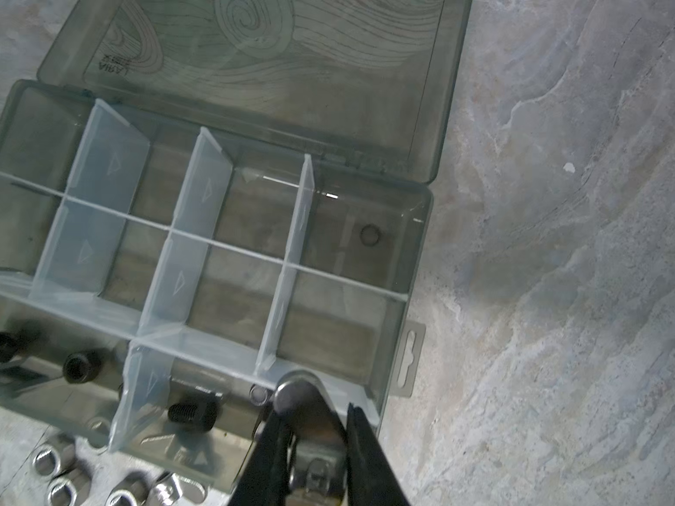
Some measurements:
To reach the silver fastener, does the black screw need to go left or right, judging by the image?
[A] left [B] right
B
In camera depth, does carrying the silver fastener to the black screw take it farther from the lens or closer to the lens?
[A] farther [B] closer
A
